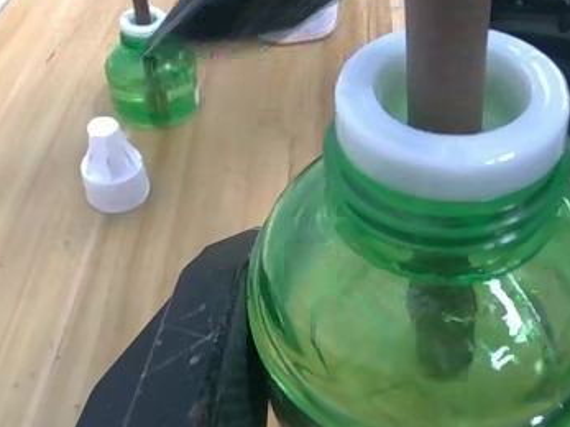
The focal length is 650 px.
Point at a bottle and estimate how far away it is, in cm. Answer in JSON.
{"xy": [434, 296], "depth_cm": 6.4}
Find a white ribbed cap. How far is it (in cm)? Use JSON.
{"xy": [488, 165], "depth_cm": 5.8}
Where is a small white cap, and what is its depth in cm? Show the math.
Pixel: (112, 166)
Edges: (81, 170), (142, 157)
Size in the image = √((142 - 81)² + (170 - 157)²) = 62 px
Physical size ≈ 2.5 cm
Depth = focal length × physical size / size in the image = 650 × 2.5 / 62 = 26.2 cm
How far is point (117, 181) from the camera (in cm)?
27.1
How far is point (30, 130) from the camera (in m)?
0.318
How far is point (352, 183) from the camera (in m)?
0.063
